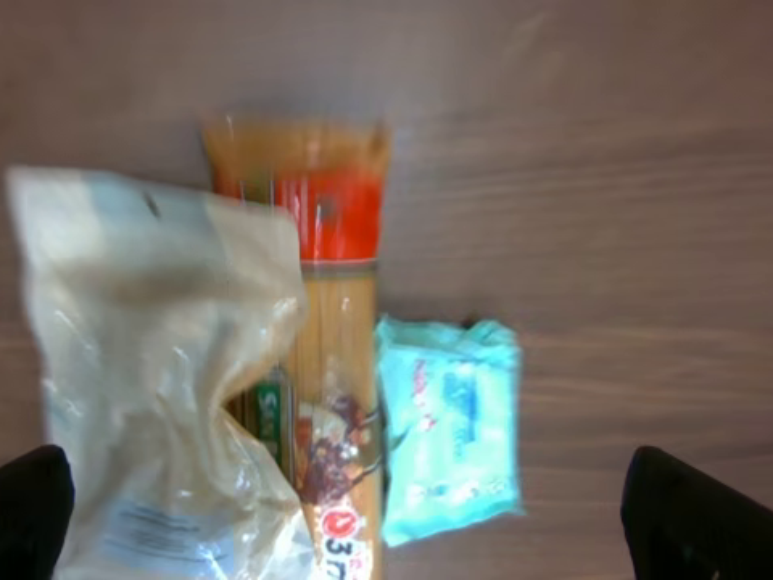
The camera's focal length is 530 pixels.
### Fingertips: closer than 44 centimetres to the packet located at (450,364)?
Yes.

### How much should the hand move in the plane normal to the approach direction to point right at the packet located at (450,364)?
Right 6.1 centimetres, down 8.9 centimetres.

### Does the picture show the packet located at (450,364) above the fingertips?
Yes.

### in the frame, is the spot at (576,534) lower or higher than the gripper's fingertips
Lower.

